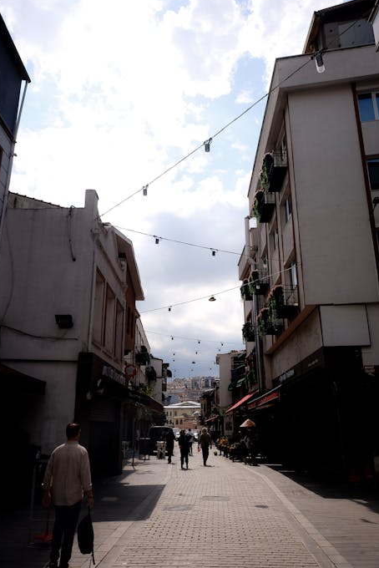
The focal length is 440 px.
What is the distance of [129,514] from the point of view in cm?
924

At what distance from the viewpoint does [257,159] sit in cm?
2677

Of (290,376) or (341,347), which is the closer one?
(341,347)

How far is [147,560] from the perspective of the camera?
19.2ft

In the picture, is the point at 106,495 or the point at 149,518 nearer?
the point at 149,518

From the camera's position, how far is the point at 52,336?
42.4 ft

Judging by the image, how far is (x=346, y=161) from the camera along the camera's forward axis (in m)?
17.3

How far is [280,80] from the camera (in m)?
18.6

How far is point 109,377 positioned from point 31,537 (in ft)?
26.9

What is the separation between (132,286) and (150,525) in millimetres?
18002

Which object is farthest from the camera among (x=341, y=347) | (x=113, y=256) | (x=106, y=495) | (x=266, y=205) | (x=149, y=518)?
(x=266, y=205)

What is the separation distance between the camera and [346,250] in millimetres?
16337

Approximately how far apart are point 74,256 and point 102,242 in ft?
5.88

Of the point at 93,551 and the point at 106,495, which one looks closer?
the point at 93,551

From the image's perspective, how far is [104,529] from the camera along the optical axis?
25.4ft

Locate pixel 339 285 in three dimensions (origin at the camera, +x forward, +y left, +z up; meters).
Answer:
(15.95, -5.44, -0.05)

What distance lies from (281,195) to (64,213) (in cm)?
1090

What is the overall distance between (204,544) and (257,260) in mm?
23546

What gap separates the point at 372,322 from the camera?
50.6 ft

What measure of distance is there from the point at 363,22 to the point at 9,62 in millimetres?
15260

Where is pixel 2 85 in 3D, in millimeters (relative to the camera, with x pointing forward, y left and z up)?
(12269, 5112, 5407)

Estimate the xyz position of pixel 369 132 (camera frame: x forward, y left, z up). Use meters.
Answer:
(17.41, -7.08, 5.95)

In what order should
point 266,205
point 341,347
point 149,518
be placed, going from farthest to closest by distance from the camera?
point 266,205 → point 341,347 → point 149,518
